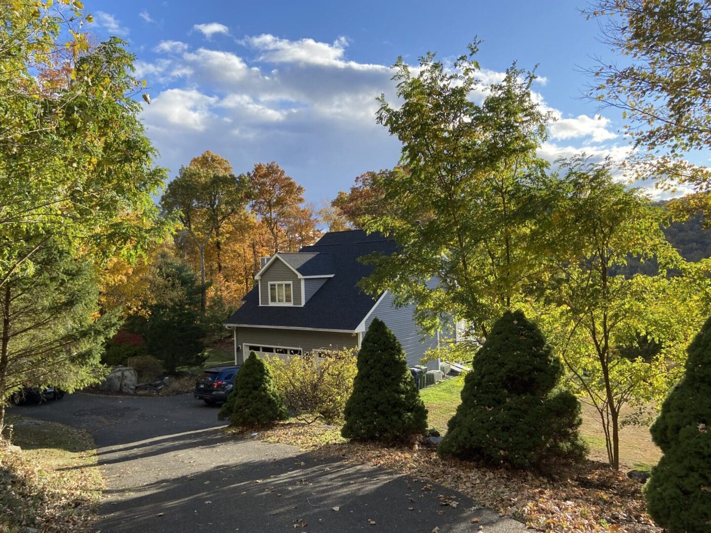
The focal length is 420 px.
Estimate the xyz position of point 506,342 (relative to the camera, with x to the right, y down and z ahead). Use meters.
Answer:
(2.38, 1.20, 6.67)

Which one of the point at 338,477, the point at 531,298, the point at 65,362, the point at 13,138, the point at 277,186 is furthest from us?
the point at 277,186

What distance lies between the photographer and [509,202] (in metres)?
8.70

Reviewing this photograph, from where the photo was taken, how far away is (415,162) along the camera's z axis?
365 inches

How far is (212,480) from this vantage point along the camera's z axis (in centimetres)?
721

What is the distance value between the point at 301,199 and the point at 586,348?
31223 millimetres

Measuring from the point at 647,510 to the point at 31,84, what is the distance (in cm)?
857

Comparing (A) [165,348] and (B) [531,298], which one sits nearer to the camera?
(B) [531,298]

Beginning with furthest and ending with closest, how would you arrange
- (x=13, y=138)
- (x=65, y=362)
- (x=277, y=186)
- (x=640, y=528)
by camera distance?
(x=277, y=186) > (x=65, y=362) > (x=13, y=138) > (x=640, y=528)

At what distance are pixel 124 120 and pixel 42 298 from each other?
6706mm

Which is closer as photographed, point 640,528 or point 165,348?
point 640,528

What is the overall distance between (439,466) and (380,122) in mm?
7053

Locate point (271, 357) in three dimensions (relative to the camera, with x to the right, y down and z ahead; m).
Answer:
(-4.12, 4.46, 20.78)

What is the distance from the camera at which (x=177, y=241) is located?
38312 mm

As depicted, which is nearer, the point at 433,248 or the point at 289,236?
the point at 433,248

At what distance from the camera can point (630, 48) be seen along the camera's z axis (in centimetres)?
686

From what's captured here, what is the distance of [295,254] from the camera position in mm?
21781

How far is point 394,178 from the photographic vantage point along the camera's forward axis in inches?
391

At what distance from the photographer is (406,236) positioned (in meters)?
9.76

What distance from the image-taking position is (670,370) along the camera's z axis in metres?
8.34

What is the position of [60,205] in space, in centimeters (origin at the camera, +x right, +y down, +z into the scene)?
(-442, -92, 638)

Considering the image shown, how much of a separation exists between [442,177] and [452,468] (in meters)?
5.82

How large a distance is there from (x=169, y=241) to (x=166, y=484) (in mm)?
5337
